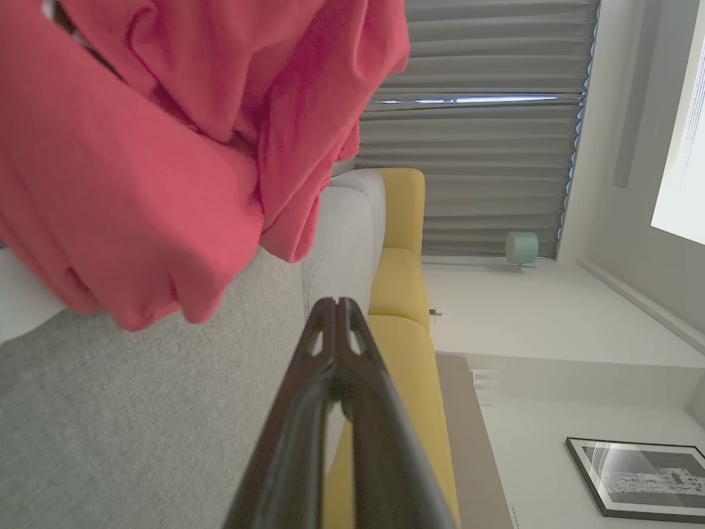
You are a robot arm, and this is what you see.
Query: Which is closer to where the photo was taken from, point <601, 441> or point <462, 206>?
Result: point <601, 441>
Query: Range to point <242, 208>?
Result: approx. 0.14 metres
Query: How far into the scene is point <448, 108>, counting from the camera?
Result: approx. 3.41 metres
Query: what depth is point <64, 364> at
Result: approx. 0.11 metres
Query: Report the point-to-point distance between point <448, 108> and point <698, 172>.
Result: approx. 1.92 metres
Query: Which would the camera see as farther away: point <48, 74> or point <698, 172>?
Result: point <698, 172>
